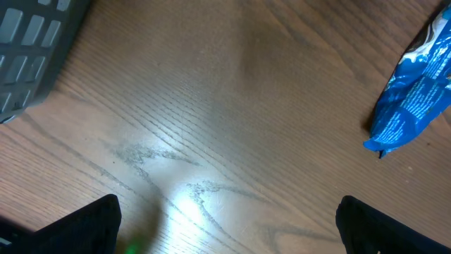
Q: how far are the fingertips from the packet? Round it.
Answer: Approximately 27 cm
